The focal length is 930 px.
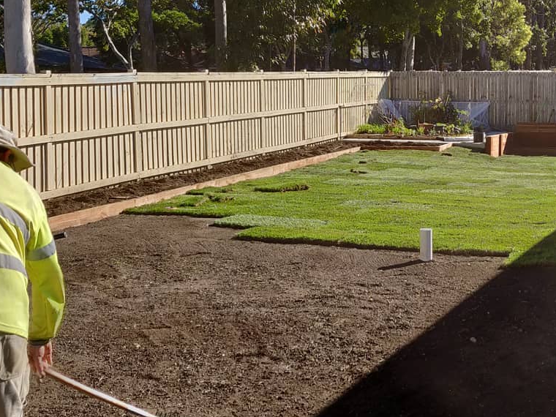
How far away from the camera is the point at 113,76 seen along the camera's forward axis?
13846 mm

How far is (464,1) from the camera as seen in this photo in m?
36.9

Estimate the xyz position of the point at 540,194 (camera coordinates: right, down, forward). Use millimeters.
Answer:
(4027, -208, 14003)

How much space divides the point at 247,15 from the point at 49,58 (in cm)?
2430

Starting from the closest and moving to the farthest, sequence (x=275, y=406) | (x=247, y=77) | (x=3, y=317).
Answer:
(x=3, y=317) < (x=275, y=406) < (x=247, y=77)

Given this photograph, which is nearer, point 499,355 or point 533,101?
point 499,355

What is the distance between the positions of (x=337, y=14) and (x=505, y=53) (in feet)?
67.6

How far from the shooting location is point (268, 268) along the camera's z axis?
9.07 m

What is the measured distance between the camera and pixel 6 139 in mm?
3850

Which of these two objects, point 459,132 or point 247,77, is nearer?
point 247,77

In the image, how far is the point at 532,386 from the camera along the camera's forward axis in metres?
5.55

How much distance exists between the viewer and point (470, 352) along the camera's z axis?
627 cm

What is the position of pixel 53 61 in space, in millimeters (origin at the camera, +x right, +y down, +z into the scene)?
(-11453, -7542, 48542)

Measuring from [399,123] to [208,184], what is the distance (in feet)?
36.8

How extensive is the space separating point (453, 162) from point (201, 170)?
231 inches

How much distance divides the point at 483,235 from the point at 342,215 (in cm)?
233

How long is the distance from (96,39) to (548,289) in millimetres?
44730

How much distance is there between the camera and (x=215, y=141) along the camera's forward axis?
55.9 feet

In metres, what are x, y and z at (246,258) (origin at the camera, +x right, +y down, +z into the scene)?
(-0.32, 0.51, 9.56)

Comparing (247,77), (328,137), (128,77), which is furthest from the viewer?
(328,137)

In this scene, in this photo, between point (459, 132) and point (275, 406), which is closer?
point (275, 406)

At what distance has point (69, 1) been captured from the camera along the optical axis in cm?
2780

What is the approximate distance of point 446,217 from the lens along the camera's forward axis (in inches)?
462
